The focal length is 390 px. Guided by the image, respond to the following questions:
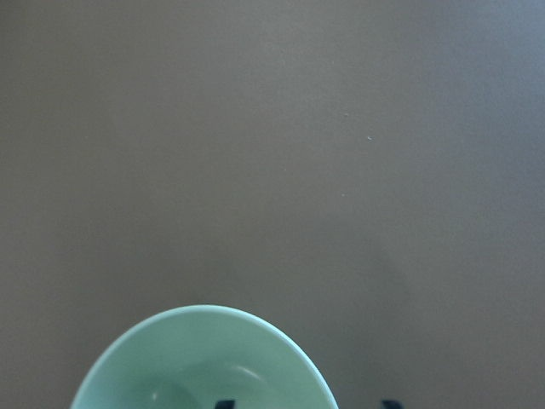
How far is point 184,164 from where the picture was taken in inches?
11.04

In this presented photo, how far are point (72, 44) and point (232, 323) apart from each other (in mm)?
281

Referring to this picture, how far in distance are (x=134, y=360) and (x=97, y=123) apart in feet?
0.613

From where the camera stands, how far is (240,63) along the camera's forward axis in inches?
11.73

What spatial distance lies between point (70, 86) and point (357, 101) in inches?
9.12

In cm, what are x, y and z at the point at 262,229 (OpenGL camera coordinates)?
(-0.7, -1.7, -25.4)

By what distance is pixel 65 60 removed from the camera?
1.090ft

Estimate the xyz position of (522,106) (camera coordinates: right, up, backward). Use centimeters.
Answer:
(15.7, 6.1, -24.7)

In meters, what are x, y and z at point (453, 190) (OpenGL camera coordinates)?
(0.109, 0.008, -0.239)

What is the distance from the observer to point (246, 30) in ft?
1.006

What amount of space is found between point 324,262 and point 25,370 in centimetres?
20.6

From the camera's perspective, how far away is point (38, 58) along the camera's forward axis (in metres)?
0.339

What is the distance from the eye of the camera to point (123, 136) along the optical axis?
0.974 feet

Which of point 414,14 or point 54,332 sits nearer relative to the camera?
point 54,332

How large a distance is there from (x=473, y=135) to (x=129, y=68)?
260 millimetres

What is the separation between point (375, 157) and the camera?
0.255 m

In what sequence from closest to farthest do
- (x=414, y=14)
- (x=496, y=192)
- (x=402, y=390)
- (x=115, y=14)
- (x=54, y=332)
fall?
(x=402, y=390) < (x=496, y=192) < (x=54, y=332) < (x=414, y=14) < (x=115, y=14)

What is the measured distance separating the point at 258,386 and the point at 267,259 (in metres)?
0.073

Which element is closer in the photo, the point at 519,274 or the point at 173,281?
the point at 519,274

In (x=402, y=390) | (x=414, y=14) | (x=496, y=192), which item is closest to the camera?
(x=402, y=390)

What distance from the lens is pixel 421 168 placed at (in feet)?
0.811

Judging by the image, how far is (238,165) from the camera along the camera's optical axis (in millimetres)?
272

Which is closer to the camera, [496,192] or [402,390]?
[402,390]
